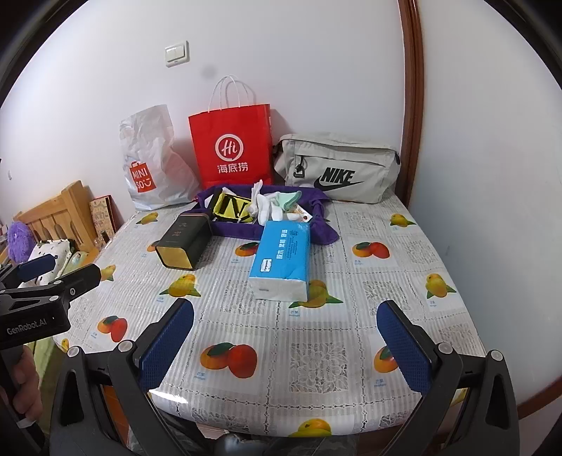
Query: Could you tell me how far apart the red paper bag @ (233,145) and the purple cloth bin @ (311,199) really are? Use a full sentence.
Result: The purple cloth bin @ (311,199) lies at a distance from the red paper bag @ (233,145) of about 0.278 m.
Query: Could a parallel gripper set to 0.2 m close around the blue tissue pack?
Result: yes
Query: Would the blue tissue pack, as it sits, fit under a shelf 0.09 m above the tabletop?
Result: yes
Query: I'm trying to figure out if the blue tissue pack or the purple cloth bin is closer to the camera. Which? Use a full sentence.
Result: Between the blue tissue pack and the purple cloth bin, the one closer to the camera is the blue tissue pack.
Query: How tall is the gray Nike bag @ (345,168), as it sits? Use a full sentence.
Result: The gray Nike bag @ (345,168) stands 0.174 m high.
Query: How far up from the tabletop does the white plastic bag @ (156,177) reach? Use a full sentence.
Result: As it sits, the white plastic bag @ (156,177) is 0.312 m tall.
